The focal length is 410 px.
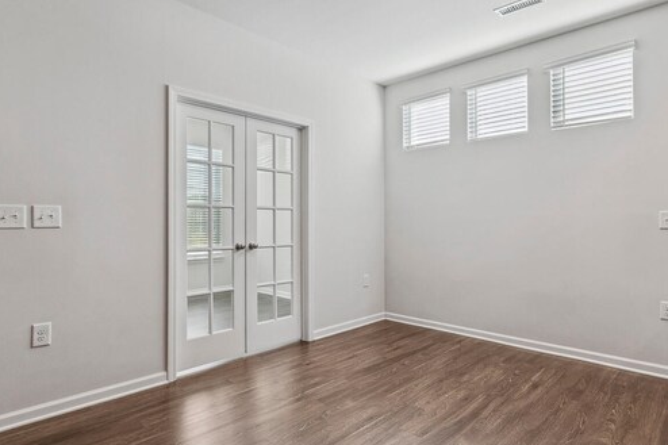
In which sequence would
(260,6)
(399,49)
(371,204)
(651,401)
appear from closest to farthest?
(651,401), (260,6), (399,49), (371,204)

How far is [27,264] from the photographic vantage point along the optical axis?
2475 millimetres

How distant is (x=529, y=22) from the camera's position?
313 cm

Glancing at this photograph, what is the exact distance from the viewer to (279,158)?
3788 millimetres

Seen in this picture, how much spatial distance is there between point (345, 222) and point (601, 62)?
262cm

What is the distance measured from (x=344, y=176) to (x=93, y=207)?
2.28 m

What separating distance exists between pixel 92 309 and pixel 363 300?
2552 mm

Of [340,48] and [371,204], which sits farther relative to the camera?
[371,204]

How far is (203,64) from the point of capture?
3196 millimetres

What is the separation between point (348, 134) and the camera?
4301mm

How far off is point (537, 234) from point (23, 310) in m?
3.66

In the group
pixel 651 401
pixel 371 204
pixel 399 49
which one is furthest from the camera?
pixel 371 204

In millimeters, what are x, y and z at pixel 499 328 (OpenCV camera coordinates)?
(1541, 976, 3693)

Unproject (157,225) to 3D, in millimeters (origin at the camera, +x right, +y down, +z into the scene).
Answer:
(-1215, 19, 2968)

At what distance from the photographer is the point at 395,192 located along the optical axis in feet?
15.1

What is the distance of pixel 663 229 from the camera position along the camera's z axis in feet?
9.12

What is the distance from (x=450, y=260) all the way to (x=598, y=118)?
179 centimetres

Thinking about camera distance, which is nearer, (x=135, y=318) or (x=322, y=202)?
(x=135, y=318)

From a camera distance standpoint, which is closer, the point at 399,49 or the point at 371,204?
the point at 399,49

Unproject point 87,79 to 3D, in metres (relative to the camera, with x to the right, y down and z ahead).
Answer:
(-1.52, -0.89, 2.68)

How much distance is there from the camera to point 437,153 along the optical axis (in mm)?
4196

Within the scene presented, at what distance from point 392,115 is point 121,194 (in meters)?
2.94

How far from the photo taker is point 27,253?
8.12ft
